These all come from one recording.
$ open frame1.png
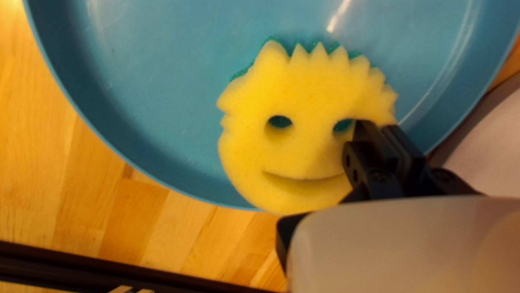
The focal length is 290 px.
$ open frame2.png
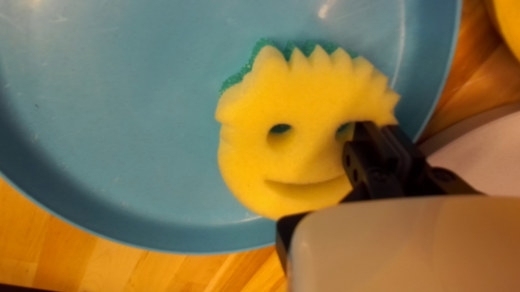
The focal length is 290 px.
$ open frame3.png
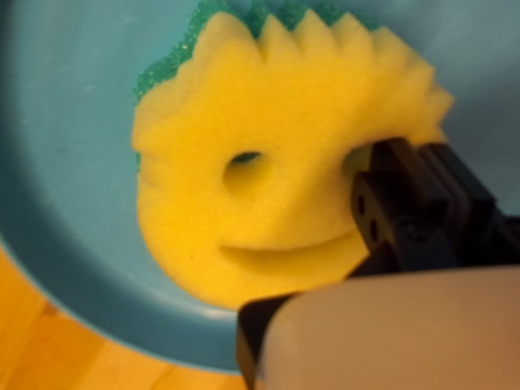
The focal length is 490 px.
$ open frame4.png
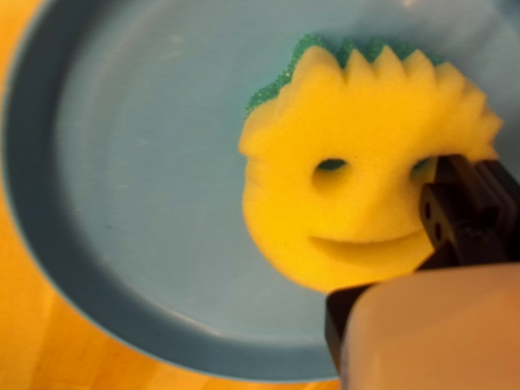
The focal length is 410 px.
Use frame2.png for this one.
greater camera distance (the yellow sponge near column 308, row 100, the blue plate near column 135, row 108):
blue plate
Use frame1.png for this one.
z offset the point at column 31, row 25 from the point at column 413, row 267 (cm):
6.6
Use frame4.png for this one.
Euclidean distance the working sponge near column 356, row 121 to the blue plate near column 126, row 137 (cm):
9.8
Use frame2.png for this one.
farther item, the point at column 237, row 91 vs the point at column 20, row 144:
point at column 20, row 144
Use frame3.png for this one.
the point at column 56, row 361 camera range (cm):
23.9
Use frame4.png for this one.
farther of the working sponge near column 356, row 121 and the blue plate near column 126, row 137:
blue plate
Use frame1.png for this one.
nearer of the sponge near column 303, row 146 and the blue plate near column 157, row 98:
sponge
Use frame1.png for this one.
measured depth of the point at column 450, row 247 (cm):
6.6
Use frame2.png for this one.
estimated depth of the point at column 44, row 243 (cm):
22.0
